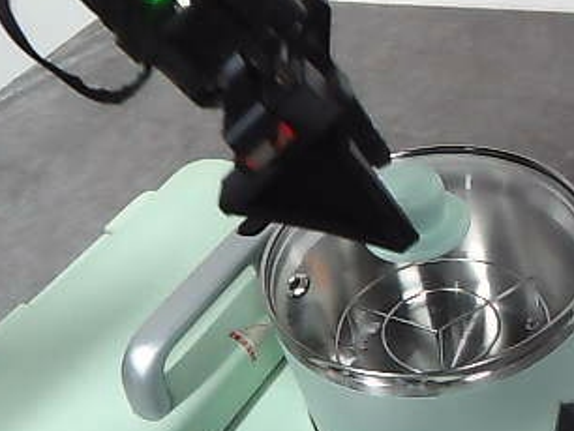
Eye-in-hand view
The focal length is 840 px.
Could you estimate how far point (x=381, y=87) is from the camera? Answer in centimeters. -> 80 cm
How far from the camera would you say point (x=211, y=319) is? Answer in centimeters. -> 46 cm
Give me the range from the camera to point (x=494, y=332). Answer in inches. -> 16 in
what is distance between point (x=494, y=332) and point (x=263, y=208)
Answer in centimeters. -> 14 cm
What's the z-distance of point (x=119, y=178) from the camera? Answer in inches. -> 31 in
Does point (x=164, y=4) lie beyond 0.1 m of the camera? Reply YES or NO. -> YES
